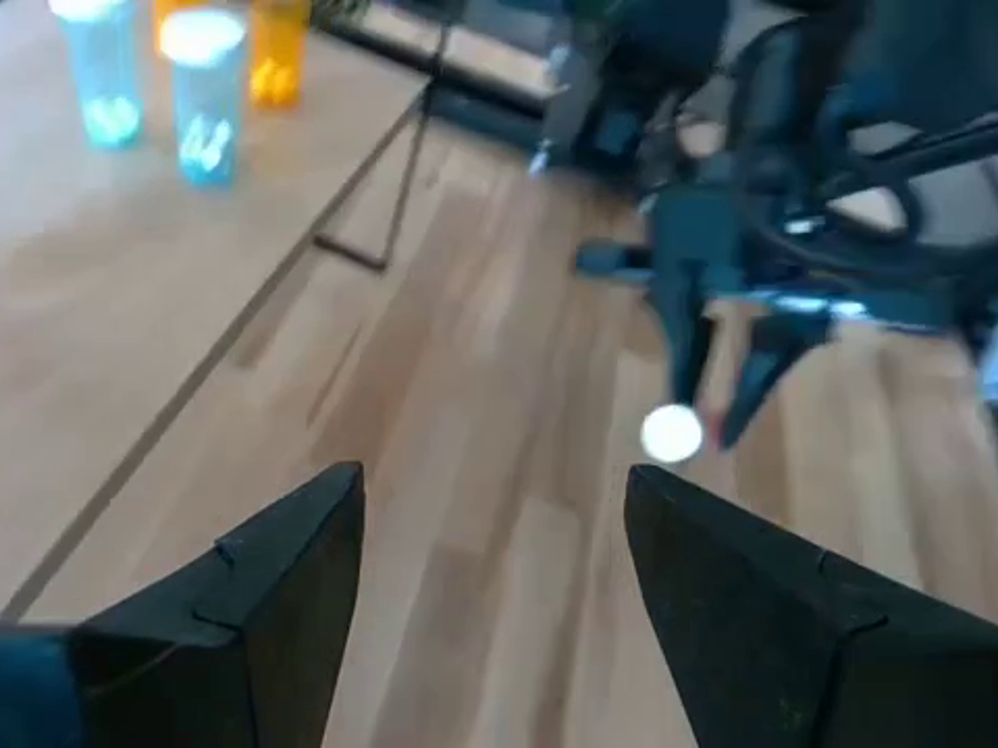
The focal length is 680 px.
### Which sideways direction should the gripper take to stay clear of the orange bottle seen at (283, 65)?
right

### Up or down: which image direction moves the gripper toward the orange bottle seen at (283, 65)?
up

